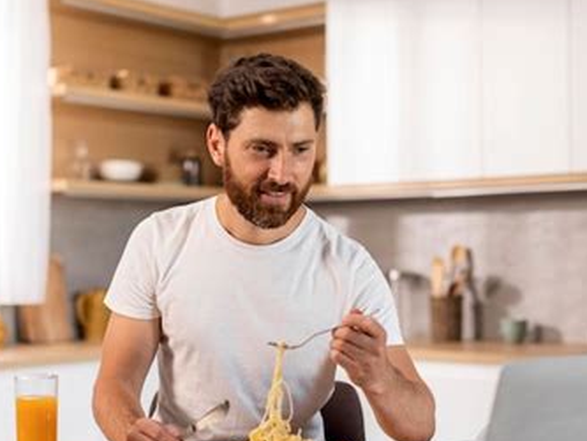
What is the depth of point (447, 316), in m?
5.039
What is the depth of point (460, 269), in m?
5.105
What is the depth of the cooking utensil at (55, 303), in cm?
500.8
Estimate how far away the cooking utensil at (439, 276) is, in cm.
511.7
